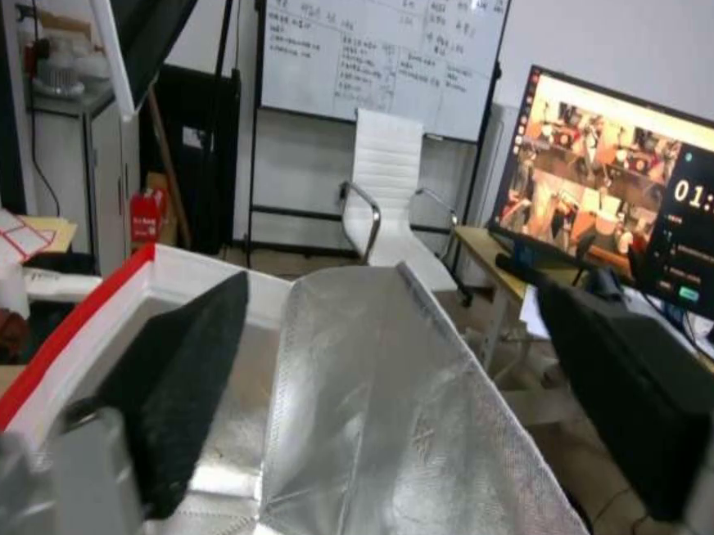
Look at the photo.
> What's the distance from my viewpoint to the surface at (53,87), in m?
Somewhere near 1.35 m.
> If you stretched a string from the surface at (704,153) straight to the surface at (59,9), how long would it be, in m?
Looks like 2.56 m.
> Based on this photo, what's the distance between the surface at (53,87) and the surface at (34,152), in m?
Approximately 0.18 m.
> the surface at (704,153) vs the surface at (59,9), which is further away
The surface at (59,9).
> In this picture, how far from the camera is the surface at (34,152), in m?
It's roughly 1.30 m from the lens.
> What distance separates the surface at (422,21) from the camera, in m?
Its depth is about 2.23 m.
